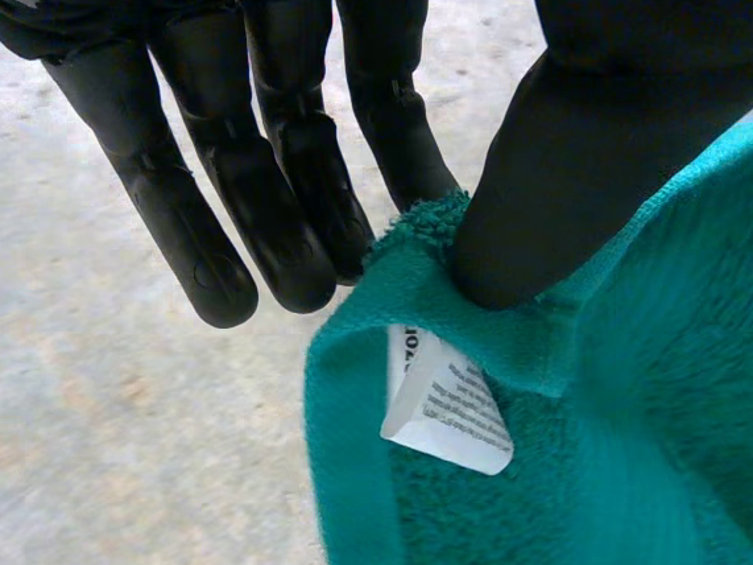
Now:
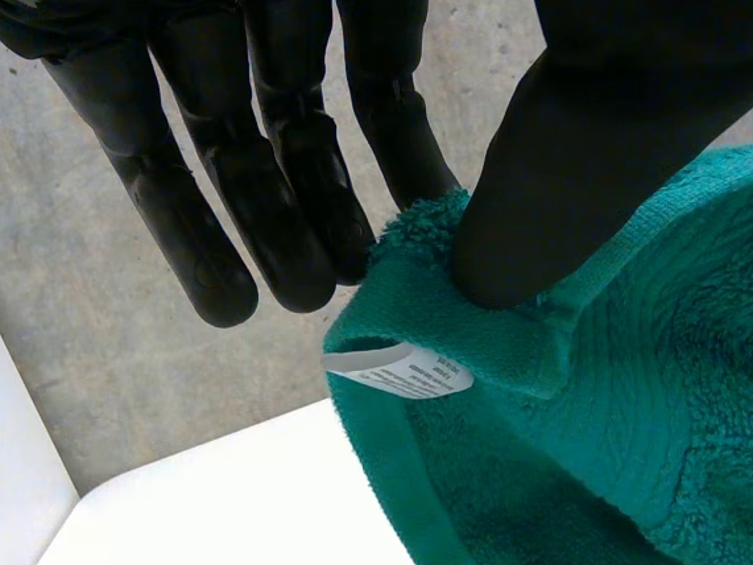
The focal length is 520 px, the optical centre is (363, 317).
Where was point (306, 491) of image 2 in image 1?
out of view
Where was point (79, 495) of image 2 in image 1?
out of view
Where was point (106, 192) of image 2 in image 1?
[36, 533]
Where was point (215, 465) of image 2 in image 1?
out of view
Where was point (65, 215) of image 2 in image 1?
out of view
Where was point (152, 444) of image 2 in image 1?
out of view
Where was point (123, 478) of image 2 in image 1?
out of view
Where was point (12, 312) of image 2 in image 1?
out of view
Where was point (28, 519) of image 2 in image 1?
out of view
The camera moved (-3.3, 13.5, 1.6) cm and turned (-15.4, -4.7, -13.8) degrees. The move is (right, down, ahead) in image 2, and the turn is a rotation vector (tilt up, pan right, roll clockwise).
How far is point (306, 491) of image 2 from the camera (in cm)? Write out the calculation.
Same point in image 1: out of view, so can't triangulate
Estimated depth ≈ 46.6 cm
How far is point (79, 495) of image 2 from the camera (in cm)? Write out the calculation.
Same point in image 1: out of view, so can't triangulate
Estimated depth ≈ 62.4 cm
